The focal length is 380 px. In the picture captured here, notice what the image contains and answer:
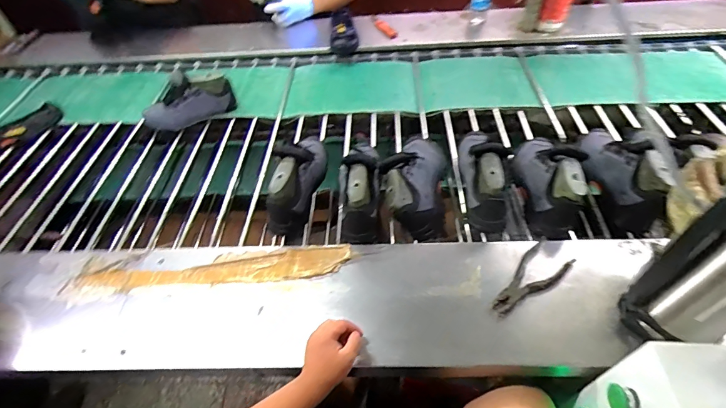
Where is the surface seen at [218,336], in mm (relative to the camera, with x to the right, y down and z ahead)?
(-256, 233, 665)

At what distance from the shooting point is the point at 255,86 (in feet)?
4.228

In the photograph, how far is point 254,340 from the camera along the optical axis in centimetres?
65.7

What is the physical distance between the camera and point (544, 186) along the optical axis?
2.597 feet

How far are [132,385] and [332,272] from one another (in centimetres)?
105.1

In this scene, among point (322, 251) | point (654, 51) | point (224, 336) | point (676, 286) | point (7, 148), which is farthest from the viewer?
point (654, 51)

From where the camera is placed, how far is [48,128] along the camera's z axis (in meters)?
1.119

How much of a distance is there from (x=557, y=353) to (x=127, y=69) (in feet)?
5.249

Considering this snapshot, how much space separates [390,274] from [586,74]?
1008 millimetres

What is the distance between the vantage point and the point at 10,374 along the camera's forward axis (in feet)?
2.095

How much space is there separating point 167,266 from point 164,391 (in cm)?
80.5

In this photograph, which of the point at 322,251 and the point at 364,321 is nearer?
the point at 364,321

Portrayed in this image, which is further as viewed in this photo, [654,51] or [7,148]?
[654,51]

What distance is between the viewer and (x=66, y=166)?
1.124 m

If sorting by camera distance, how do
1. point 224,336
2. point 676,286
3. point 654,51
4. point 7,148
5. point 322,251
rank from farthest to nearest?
point 654,51
point 7,148
point 322,251
point 224,336
point 676,286

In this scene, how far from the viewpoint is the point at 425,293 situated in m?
0.695

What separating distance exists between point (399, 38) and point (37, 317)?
1.326 meters

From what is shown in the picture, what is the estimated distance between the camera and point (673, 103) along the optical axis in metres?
1.118

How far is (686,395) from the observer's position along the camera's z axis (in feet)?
1.418

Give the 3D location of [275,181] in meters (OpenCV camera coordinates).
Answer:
(-0.185, -0.047, 0.793)

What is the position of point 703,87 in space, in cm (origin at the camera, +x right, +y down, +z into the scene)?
(106.9, -36.6, 118.2)

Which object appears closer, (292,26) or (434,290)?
(434,290)

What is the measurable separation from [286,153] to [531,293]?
0.571m
